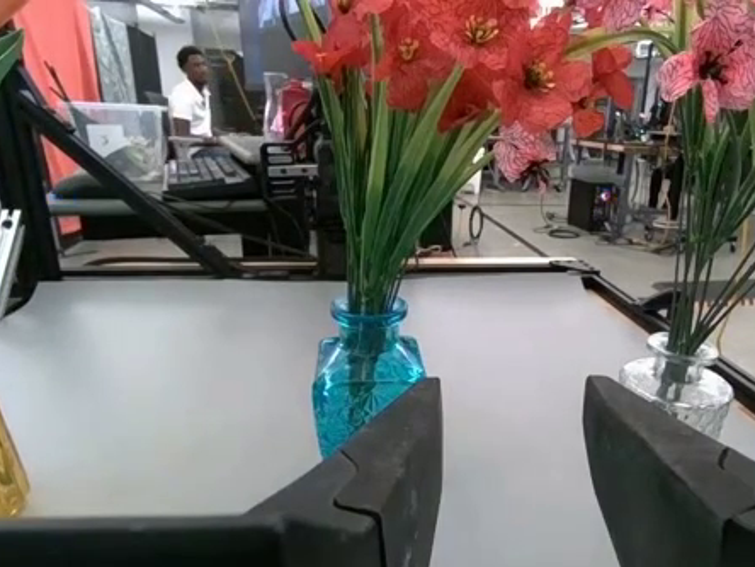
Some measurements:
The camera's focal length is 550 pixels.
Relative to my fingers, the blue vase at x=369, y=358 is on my left.
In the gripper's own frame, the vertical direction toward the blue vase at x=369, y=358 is down.
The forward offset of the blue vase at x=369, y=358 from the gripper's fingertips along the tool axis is 19.7 cm.
